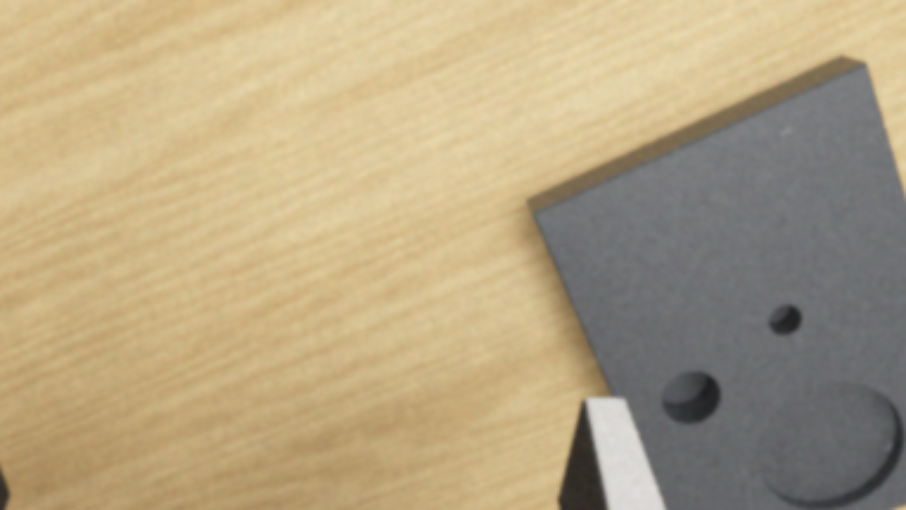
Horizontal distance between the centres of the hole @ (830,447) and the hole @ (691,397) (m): 0.031 m
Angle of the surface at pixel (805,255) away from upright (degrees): 90 deg
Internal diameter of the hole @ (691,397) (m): 0.012 m
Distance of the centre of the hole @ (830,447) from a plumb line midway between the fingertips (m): 0.107 m
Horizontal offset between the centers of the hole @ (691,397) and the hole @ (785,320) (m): 0.023 m
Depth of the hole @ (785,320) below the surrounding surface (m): 0.007 m
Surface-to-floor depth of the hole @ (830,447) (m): 0.004 m
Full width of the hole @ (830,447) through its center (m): 0.029 m
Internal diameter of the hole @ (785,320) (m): 0.006 m
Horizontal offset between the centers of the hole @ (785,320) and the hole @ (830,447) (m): 0.030 m
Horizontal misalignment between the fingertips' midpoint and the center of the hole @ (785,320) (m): 0.090 m
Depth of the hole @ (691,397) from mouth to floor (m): 0.010 m
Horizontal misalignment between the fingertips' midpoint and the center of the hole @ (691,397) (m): 0.076 m
